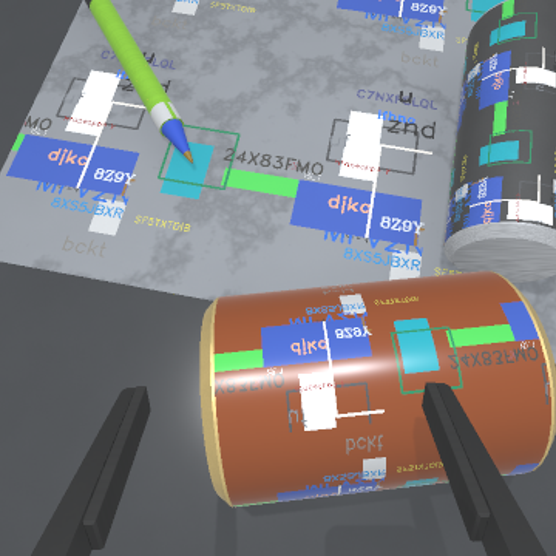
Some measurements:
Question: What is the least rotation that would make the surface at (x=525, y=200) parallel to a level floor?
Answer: around 9°

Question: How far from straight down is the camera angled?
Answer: around 21°

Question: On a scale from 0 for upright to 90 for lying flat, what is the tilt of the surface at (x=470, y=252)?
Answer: around 0°

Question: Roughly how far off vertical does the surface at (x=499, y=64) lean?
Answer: around 51°

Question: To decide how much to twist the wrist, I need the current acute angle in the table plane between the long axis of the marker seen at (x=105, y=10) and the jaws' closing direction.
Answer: around 61°

